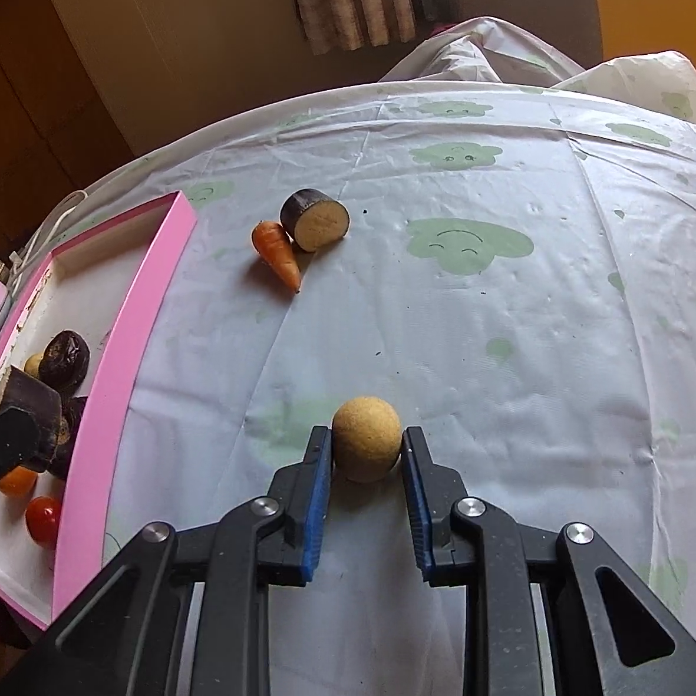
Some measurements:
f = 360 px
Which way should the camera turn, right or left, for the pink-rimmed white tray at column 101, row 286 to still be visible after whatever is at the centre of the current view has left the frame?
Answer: Left
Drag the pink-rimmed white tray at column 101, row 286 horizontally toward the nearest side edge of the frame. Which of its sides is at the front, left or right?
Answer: Left
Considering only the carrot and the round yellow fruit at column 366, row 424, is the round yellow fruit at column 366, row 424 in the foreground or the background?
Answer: The foreground
